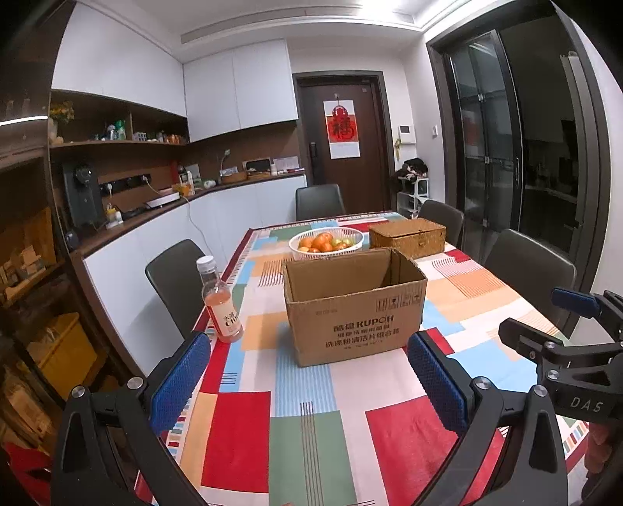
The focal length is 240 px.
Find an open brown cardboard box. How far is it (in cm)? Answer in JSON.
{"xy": [352, 308], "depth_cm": 36.3}
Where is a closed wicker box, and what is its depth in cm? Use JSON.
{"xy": [408, 238], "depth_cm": 72.1}
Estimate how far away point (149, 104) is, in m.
1.116
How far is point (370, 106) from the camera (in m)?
2.208
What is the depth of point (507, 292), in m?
0.495
